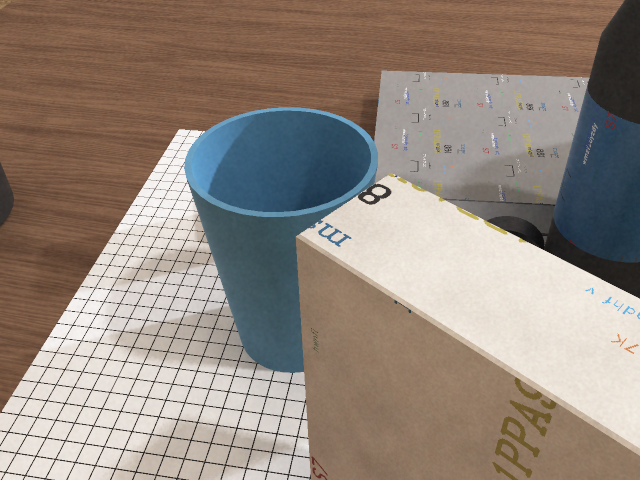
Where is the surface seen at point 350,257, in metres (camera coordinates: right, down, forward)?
(0.007, 0.004, 0.160)

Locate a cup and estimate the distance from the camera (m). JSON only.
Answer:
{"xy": [273, 179], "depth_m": 0.326}

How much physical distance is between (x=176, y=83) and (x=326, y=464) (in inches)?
16.23

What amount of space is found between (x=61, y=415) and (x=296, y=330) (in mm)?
119

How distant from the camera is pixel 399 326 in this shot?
0.505 feet

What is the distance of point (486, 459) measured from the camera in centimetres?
15.5

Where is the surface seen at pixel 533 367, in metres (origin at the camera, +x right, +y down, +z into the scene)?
(0.043, 0.026, 0.134)

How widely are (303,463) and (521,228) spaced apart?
6.49 inches

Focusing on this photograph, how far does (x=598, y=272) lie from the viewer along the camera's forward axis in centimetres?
33.4

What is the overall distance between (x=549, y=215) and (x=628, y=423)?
285 mm

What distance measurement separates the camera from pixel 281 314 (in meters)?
0.293

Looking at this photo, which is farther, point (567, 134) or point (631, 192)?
point (567, 134)

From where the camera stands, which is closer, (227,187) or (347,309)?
(347,309)

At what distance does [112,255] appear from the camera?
39.7cm

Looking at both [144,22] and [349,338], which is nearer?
[349,338]

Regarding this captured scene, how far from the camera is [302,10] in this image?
0.671 m

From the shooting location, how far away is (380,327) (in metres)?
0.160

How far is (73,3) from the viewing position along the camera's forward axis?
27.55 inches
